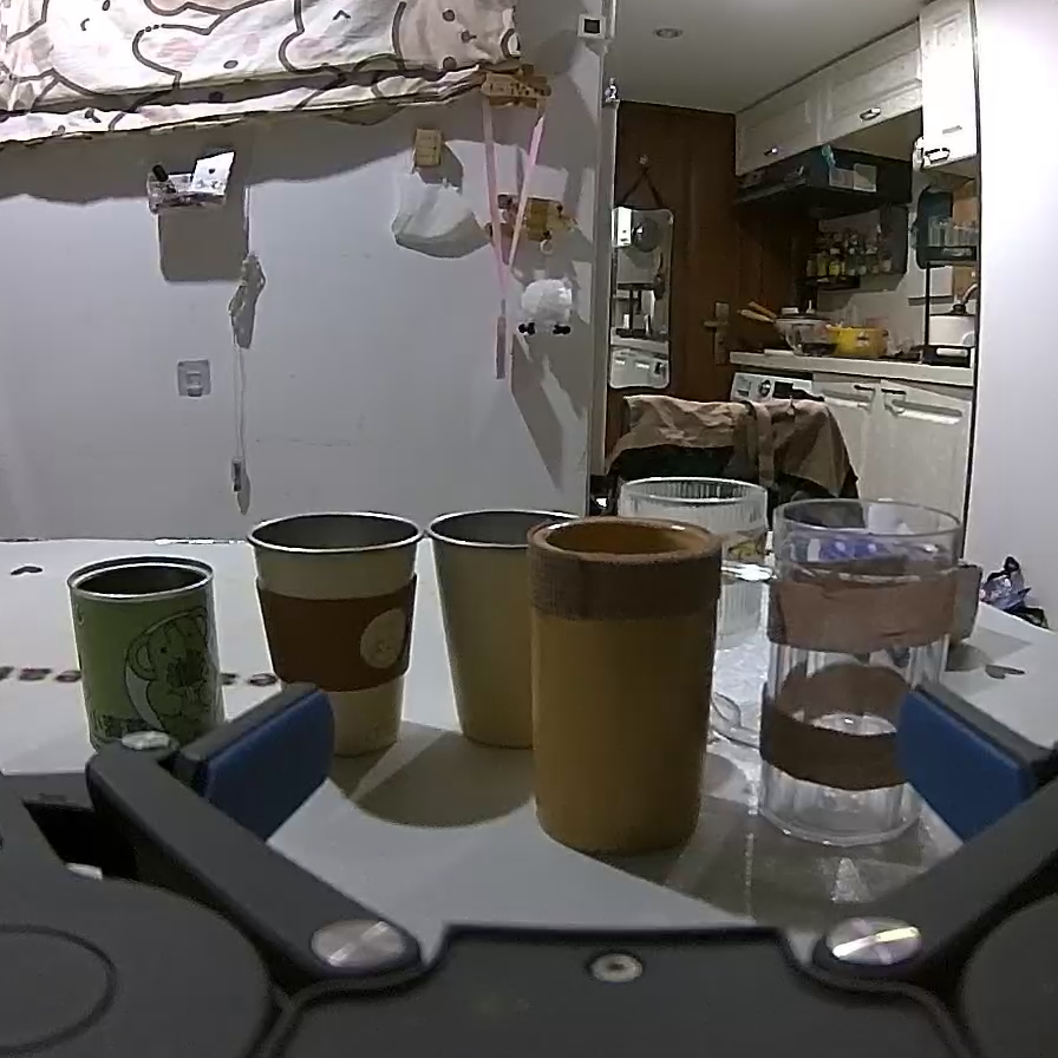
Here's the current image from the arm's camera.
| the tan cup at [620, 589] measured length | 13.1 cm. |
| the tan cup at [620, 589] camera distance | 28.8 cm. |
